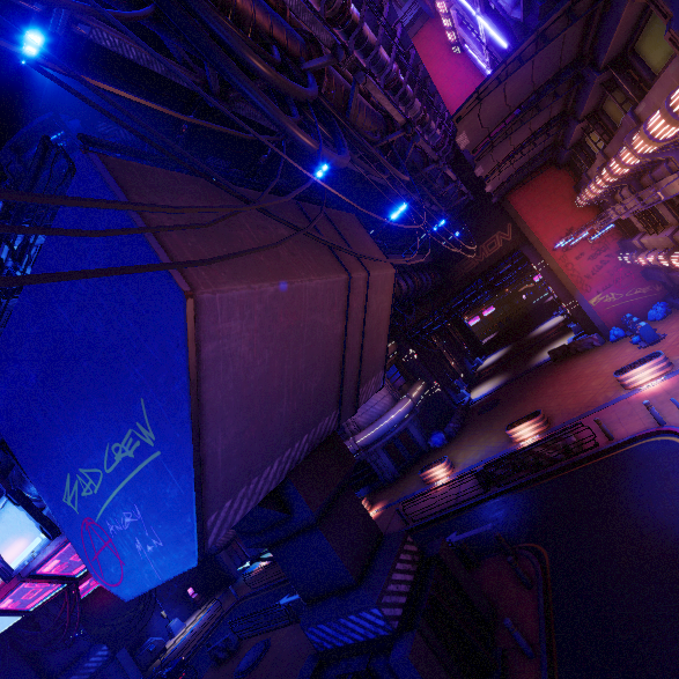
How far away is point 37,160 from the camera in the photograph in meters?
6.63

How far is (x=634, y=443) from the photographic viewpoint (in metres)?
14.2

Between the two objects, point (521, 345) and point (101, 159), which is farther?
point (521, 345)

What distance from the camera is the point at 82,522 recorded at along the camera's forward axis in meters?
8.19

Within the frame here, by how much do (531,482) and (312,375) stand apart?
12.9 metres

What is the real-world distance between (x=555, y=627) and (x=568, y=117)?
19085mm

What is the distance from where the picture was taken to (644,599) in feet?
28.6

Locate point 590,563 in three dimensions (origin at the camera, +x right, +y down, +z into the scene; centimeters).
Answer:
(750, 671, 1063)

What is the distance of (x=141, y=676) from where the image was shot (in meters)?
24.4

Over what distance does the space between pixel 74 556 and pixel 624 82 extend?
21611mm

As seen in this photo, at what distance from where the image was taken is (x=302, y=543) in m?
9.83

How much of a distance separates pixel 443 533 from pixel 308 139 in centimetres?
1807

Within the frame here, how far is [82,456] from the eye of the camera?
7586 mm

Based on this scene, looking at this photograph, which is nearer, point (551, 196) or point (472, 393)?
point (551, 196)

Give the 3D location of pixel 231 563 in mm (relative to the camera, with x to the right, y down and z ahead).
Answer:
(-9564, 20064, 32643)

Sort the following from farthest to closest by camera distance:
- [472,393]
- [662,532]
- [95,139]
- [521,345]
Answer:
1. [521,345]
2. [472,393]
3. [662,532]
4. [95,139]

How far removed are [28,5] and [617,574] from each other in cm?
1609

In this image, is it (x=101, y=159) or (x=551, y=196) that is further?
(x=551, y=196)

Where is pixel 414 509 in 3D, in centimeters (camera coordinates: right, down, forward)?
(447, 1009, 2147)

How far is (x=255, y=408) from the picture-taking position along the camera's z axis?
7.52 m

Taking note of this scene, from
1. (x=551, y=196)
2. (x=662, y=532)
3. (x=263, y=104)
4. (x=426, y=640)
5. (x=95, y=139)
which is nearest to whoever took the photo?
(x=263, y=104)

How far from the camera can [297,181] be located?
20834 millimetres

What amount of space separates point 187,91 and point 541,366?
30.1 metres
